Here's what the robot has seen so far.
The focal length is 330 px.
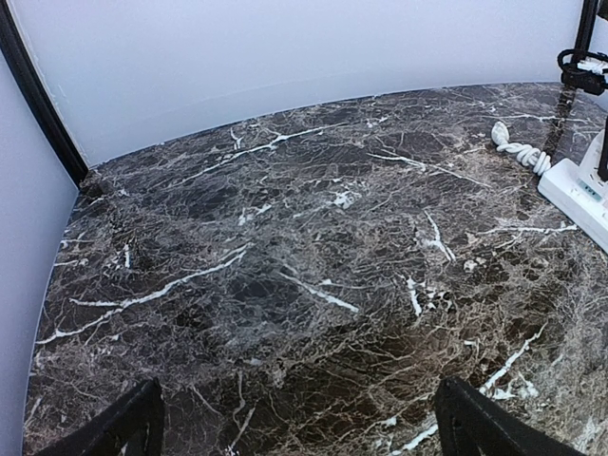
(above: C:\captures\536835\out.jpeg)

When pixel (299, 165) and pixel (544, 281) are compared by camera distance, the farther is pixel (299, 165).
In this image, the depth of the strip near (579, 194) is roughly 289 millimetres.
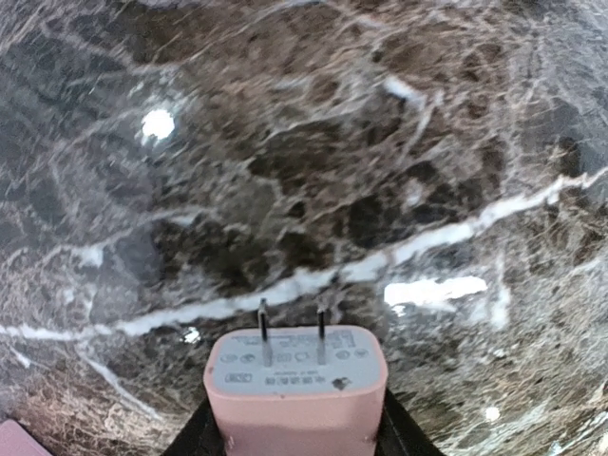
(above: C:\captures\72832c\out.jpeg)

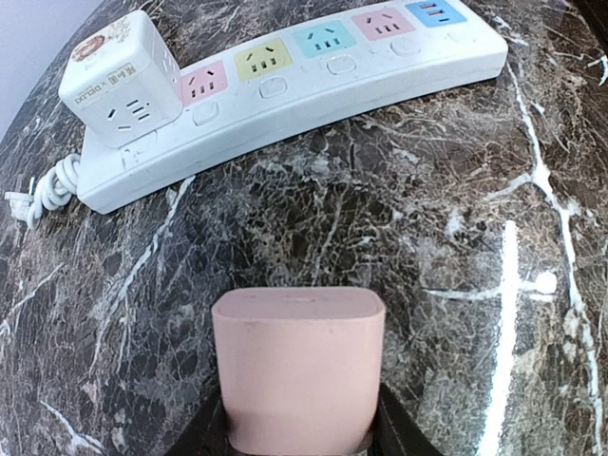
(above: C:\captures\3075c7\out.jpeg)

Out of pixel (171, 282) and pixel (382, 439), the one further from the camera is pixel (171, 282).
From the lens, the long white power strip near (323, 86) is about 167 millimetres away.
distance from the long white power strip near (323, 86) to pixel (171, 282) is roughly 139 millimetres
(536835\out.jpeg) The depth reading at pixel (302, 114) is 517 millimetres.
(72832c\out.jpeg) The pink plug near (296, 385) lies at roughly 68 millimetres from the camera.
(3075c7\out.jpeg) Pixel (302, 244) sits 167 millimetres from the camera.
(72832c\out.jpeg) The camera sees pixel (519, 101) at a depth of 71 millimetres.
